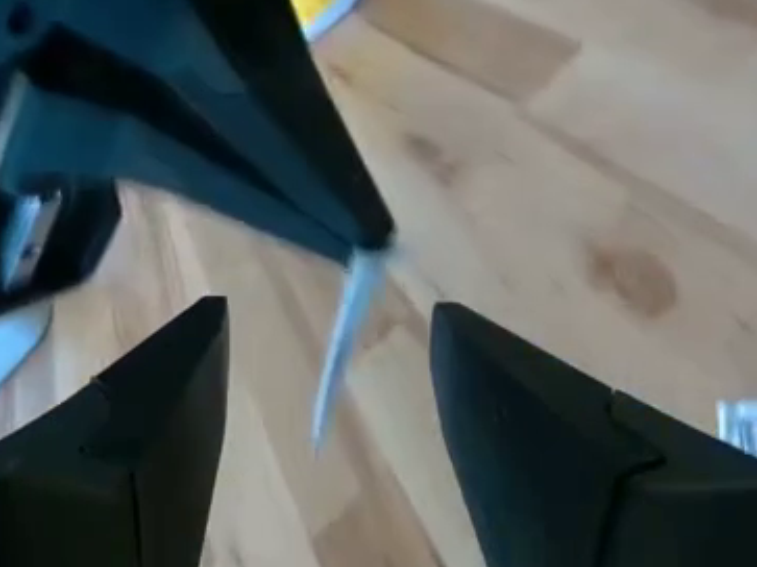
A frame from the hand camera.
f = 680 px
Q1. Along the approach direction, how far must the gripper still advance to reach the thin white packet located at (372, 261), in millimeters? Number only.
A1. 25

